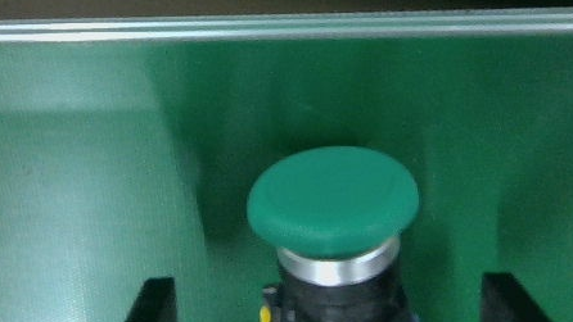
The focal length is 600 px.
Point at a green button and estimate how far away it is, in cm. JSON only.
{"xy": [334, 200], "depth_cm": 13.7}
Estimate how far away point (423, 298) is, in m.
0.164
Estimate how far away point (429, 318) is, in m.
0.166
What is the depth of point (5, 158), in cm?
15.4
